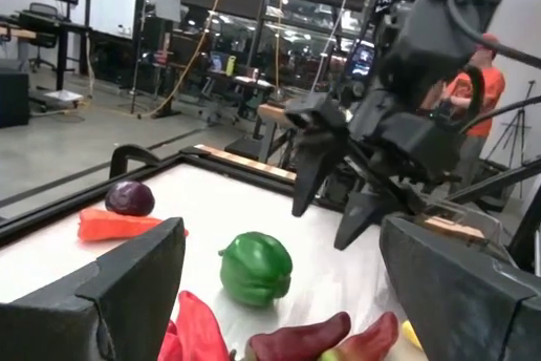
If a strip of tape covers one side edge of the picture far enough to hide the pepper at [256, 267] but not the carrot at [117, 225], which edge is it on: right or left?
Right.
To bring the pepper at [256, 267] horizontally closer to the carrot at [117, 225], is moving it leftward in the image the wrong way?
No.
